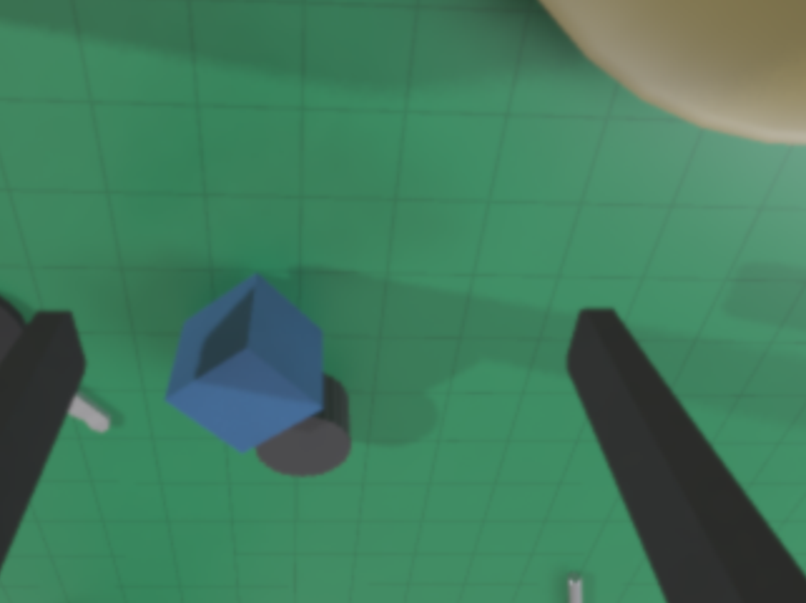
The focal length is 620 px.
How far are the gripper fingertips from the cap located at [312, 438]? Close to 5.0 cm.
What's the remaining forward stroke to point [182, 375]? I'd say 0.7 cm.
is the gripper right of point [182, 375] yes
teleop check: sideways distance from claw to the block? 1.7 cm left, approximately.
